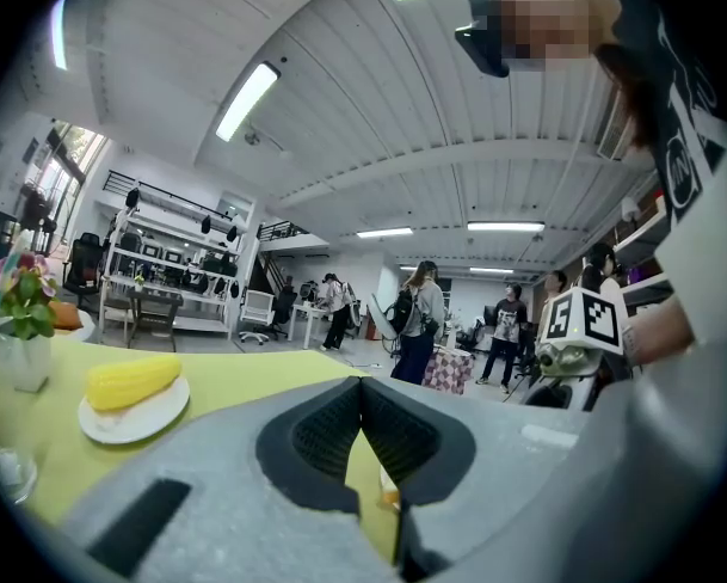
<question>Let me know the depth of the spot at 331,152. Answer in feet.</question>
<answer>The range from the camera to the spot at 331,152 is 6.9 ft.</answer>
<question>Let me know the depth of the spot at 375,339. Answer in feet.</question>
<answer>The range from the camera to the spot at 375,339 is 17.0 ft.</answer>
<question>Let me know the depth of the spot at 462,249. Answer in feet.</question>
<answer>The range from the camera to the spot at 462,249 is 14.4 ft.</answer>
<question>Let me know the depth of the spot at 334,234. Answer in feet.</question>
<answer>The range from the camera to the spot at 334,234 is 16.3 ft.</answer>
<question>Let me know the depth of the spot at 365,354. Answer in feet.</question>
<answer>The range from the camera to the spot at 365,354 is 11.6 ft.</answer>
